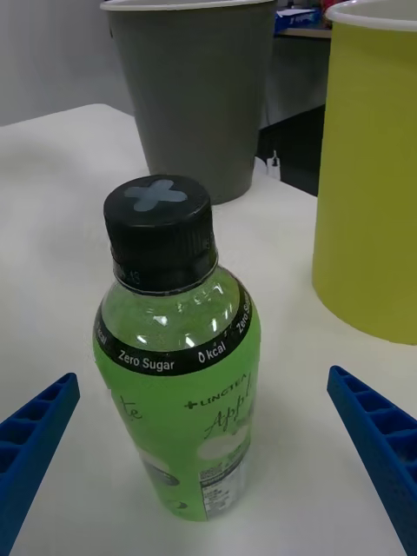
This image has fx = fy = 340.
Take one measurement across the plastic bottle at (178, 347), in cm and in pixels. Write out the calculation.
Physical span ≈ 5.9 cm
Edge pixels: (93, 340), (259, 354)
Span in pixels = √((259 - 93)² + (354 - 340)²) = 167 px
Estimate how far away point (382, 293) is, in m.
0.27
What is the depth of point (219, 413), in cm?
11.9
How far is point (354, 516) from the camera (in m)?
0.21
